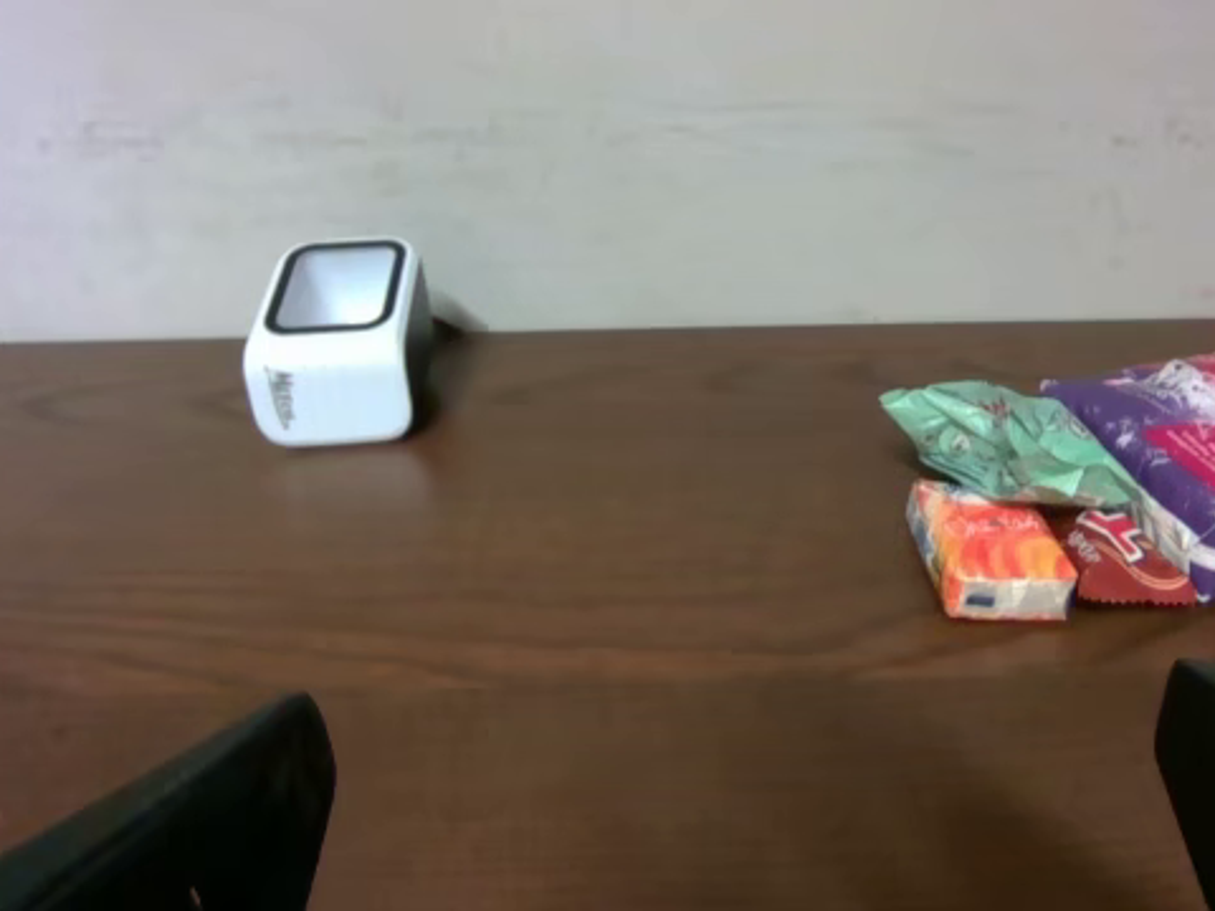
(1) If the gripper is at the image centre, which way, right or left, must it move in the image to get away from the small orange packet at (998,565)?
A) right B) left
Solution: B
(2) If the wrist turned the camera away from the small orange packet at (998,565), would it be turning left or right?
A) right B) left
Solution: B
